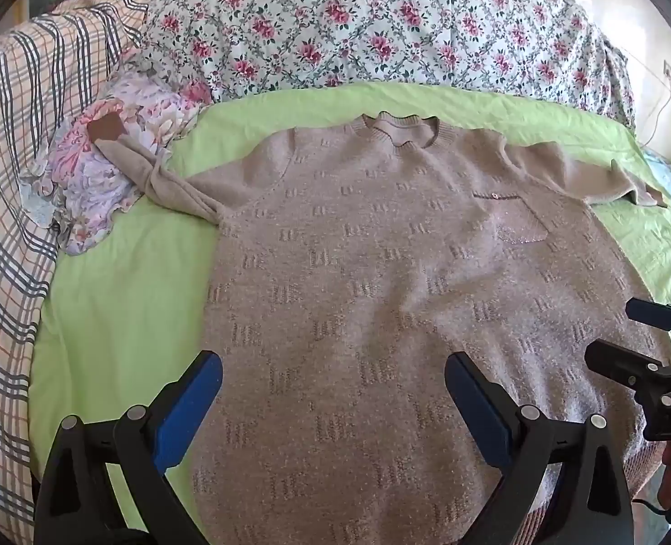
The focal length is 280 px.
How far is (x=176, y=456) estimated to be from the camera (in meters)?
0.061

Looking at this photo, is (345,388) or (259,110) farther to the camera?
(259,110)

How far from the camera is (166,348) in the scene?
21.3cm

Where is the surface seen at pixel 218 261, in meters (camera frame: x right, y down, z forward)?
(-0.116, -0.011, 0.262)

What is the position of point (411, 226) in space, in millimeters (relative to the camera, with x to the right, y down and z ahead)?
(79, -48, 281)

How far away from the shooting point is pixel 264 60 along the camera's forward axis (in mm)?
451

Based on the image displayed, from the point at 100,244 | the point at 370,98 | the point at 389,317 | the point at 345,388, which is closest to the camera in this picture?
the point at 345,388

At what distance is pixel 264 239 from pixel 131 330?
0.171 m

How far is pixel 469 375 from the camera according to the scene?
0.287ft

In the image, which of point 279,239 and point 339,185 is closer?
point 279,239

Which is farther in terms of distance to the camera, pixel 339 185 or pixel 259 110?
pixel 259 110

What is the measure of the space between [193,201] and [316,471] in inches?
12.99

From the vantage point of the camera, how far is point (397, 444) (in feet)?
0.491

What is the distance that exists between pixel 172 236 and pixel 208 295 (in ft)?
0.439

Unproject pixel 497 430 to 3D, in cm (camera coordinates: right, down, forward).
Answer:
(4.7, 4.6, 6.2)

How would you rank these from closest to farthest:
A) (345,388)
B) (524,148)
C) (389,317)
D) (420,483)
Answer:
(420,483)
(345,388)
(389,317)
(524,148)

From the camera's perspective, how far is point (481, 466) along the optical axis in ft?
0.423

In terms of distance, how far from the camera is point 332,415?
0.546 ft

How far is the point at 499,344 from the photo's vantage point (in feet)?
0.616

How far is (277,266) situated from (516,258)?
240 millimetres

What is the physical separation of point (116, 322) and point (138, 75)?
1.875ft

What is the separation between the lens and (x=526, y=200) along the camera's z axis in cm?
30.6

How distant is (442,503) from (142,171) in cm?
55.6
